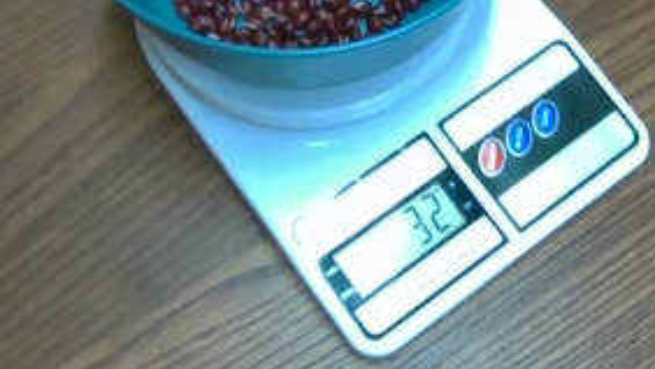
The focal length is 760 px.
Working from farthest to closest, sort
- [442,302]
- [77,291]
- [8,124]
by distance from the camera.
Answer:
[8,124] > [77,291] > [442,302]

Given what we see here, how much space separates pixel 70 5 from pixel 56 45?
0.021m

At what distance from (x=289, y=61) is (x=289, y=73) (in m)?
0.013

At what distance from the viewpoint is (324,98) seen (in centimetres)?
29.0

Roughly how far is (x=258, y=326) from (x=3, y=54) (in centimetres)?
17.2

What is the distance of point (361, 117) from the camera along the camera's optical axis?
0.985 feet

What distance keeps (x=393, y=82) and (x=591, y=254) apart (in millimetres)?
109

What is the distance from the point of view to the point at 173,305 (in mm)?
309

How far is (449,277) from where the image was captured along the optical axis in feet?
0.957

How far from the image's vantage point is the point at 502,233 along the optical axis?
0.974ft

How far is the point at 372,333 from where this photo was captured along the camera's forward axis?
0.936ft

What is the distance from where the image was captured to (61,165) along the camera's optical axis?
0.331m

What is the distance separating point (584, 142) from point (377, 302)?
0.109m

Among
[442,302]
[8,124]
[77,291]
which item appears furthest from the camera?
[8,124]

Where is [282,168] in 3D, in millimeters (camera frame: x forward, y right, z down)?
(303, -18, -6)

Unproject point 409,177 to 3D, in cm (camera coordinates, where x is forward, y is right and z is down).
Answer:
(30.1, 3.3, -0.3)

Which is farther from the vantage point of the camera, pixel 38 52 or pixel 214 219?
pixel 38 52

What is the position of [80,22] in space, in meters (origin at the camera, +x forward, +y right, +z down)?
(0.355, -0.113, -0.074)

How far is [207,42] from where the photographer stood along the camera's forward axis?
23.4 centimetres

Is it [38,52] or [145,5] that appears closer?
[145,5]

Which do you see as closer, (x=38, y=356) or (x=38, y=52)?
(x=38, y=356)

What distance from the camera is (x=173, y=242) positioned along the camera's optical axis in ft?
1.041

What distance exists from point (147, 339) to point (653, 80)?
246mm
